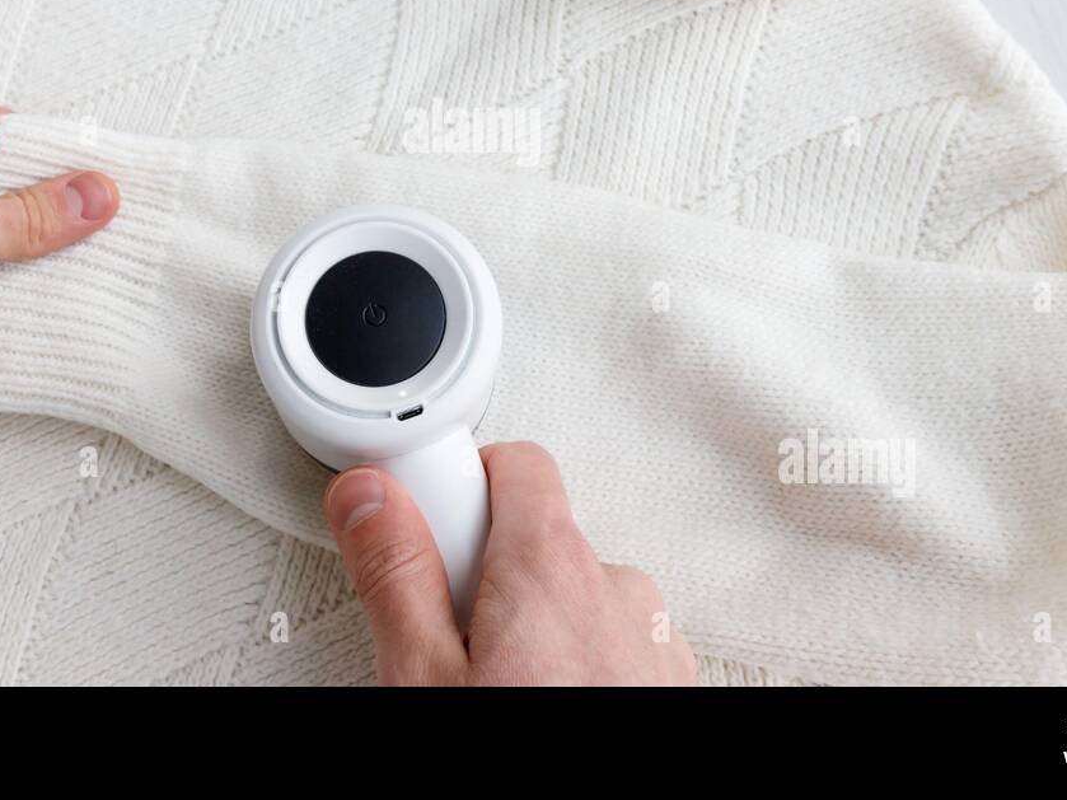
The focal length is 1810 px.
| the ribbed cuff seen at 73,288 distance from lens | 21.1 inches. |
